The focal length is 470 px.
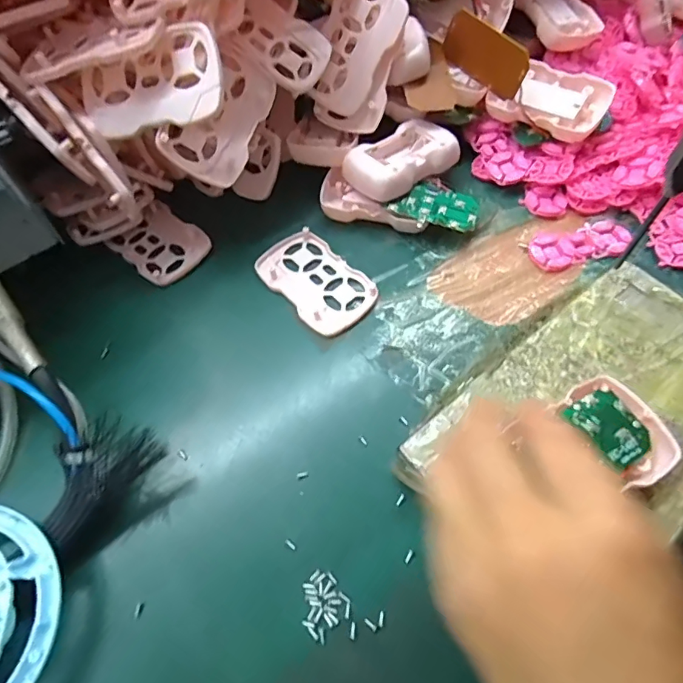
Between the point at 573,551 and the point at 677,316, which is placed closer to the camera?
the point at 573,551

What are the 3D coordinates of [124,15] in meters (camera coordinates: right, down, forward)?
(-0.125, -0.188, 0.272)

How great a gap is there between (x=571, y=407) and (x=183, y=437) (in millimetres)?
221

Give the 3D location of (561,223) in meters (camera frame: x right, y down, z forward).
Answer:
(0.169, -0.091, 0.363)

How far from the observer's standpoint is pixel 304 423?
0.935ft

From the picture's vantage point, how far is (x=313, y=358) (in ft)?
1.01

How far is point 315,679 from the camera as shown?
0.22 metres

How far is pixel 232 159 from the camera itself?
31.2 cm

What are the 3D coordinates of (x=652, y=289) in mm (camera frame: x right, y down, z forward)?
(199, -34, 301)

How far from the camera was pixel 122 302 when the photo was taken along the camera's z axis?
0.34 meters

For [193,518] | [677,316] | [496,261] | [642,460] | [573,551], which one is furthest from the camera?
[496,261]

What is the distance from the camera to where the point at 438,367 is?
304 mm

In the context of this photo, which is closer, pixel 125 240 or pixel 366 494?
pixel 366 494

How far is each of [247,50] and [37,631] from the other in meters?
0.35

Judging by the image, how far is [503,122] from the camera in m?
0.39

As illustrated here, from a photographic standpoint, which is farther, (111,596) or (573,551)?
(111,596)

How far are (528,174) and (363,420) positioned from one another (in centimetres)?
24.1

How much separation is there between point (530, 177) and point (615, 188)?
63 millimetres

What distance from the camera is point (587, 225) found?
1.169 ft

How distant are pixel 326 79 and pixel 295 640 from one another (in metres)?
0.37

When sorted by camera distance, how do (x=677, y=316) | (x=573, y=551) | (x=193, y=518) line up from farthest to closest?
(x=677, y=316) → (x=193, y=518) → (x=573, y=551)

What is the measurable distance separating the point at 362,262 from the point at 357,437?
13.4cm

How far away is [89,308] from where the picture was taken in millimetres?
330
